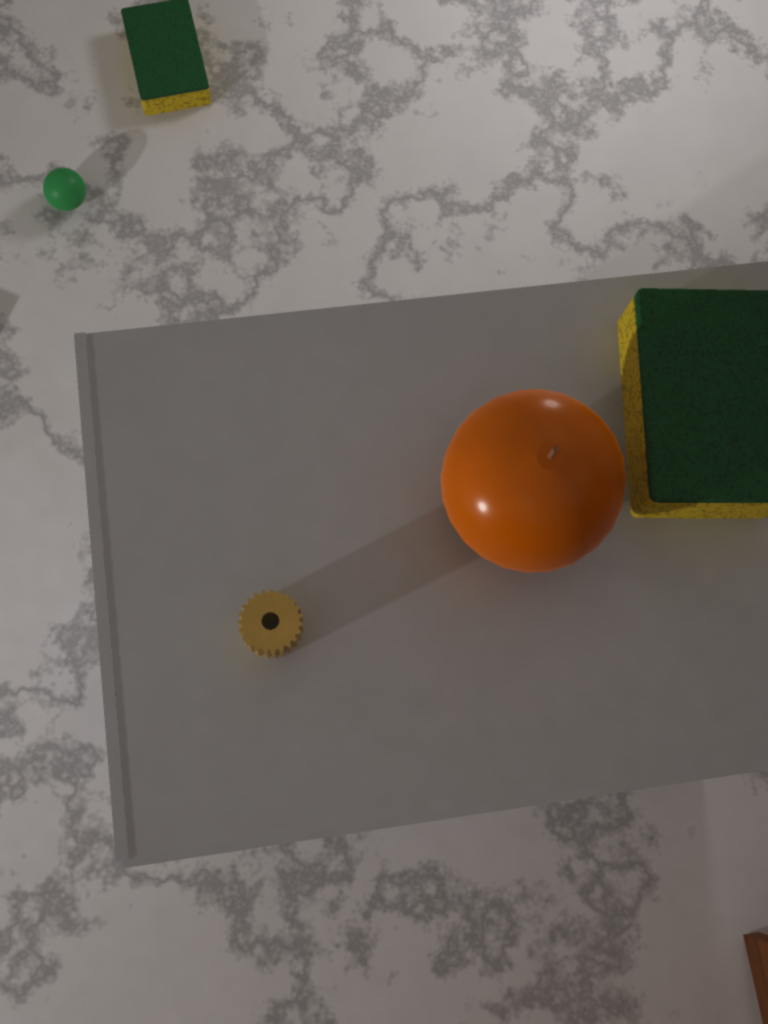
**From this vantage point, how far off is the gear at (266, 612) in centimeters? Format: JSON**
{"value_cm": 47.2}

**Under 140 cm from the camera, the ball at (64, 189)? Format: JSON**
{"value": true}

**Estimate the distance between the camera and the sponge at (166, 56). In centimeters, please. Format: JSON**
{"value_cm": 104.2}

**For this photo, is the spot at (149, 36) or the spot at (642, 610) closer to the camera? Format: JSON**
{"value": "spot at (642, 610)"}

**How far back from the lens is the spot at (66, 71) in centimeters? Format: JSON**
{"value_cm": 106.7}

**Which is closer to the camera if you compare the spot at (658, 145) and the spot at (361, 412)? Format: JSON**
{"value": "spot at (361, 412)"}

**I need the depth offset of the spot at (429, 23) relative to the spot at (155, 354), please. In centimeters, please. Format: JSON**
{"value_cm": 58.4}

